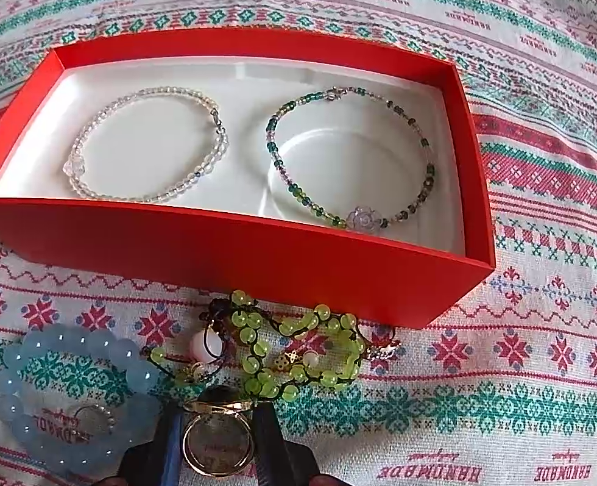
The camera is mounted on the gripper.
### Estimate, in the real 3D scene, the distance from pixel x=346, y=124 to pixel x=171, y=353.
~10.9 cm

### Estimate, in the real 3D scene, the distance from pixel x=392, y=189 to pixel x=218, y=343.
~8.3 cm

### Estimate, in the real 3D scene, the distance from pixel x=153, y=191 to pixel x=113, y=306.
~5.2 cm

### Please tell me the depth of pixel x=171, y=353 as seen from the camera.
12.8 cm from the camera.

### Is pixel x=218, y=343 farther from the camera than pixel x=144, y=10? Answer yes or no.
no

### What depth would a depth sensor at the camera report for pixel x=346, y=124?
Around 13.9 cm.

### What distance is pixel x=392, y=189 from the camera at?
Around 12.7 cm.

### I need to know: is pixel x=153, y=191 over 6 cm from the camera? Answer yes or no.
yes

